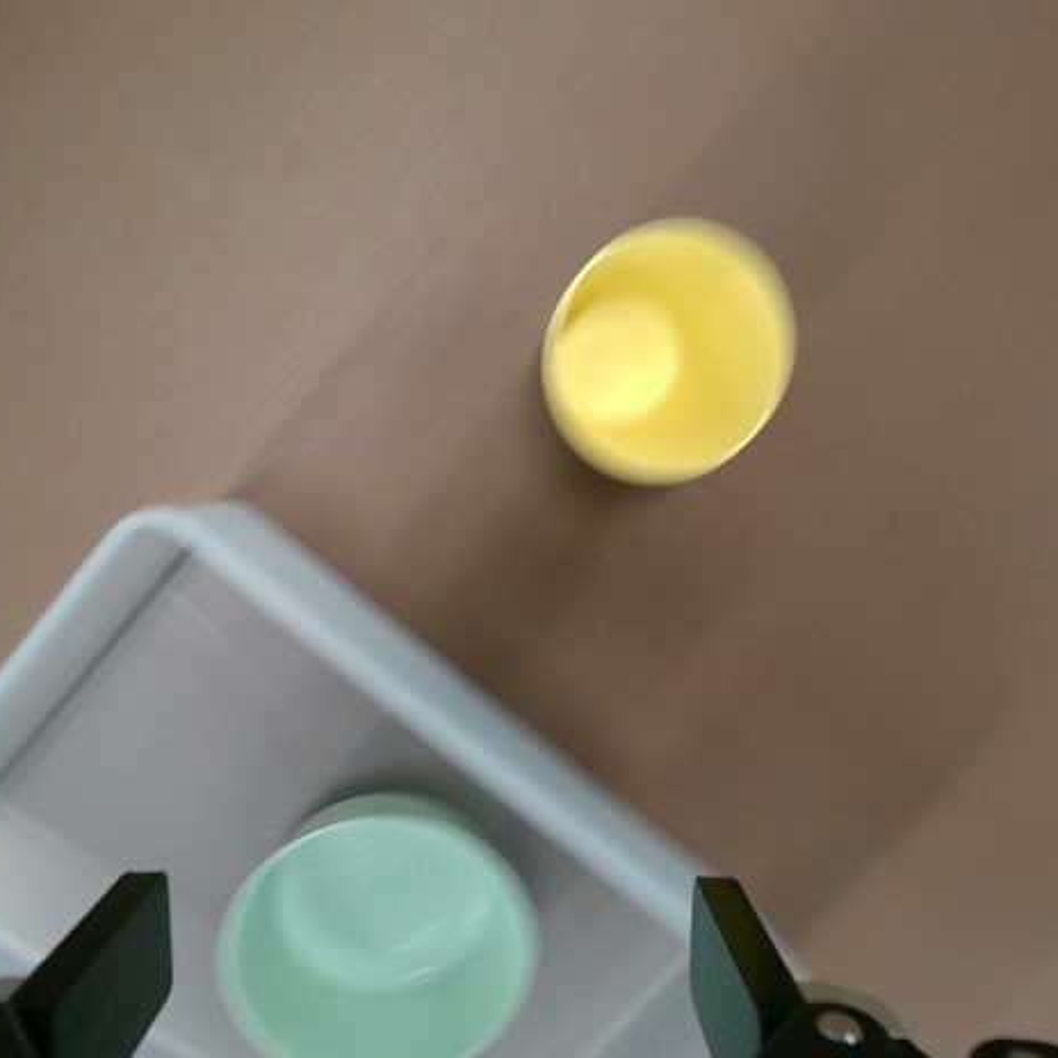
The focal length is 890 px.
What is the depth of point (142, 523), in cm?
25.2
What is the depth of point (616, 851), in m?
0.291
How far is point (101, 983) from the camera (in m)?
0.123
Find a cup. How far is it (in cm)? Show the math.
Location: (379, 945)
Opposite edges: (278, 850), (478, 1050)
Size in the image = √((478 − 278)² + (1050 − 850)²) = 283 px
True size ≈ 11.6 cm
Depth = focal length × true size / size in the image = 890 × 11.6 / 283 = 36.5 cm
